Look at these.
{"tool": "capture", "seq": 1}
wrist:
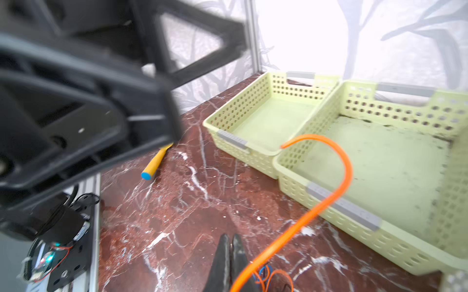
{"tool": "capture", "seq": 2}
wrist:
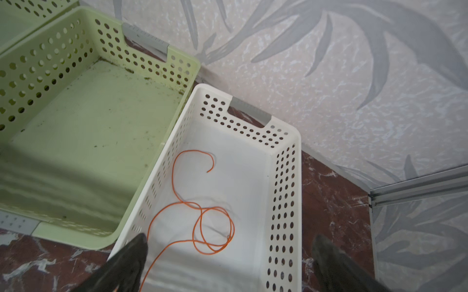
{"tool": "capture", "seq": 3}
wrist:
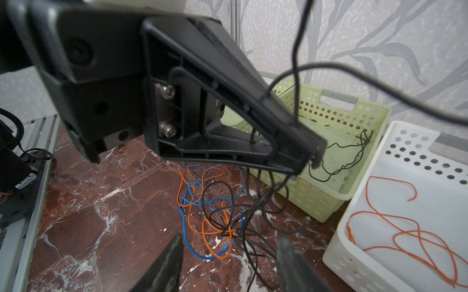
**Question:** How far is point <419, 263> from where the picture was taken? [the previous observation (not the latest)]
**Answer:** ~13.5 in

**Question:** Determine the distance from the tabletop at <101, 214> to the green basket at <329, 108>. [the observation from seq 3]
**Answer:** ~21.6 in

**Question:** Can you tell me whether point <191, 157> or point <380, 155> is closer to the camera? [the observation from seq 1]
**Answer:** point <380, 155>

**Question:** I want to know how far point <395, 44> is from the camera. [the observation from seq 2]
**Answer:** ~10.0 in

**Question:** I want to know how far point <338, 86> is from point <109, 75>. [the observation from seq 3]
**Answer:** ~23.3 in

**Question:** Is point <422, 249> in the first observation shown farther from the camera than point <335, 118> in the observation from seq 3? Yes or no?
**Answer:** no

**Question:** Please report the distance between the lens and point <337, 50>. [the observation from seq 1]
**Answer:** ~18.7 in

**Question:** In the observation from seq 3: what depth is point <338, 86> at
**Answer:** ~19.5 in

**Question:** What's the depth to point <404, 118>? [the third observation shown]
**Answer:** ~15.7 in

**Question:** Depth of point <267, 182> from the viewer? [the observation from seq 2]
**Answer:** ~13.3 in

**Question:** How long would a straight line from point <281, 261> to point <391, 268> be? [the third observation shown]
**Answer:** ~9.8 in

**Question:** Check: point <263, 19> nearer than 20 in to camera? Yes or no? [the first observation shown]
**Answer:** no

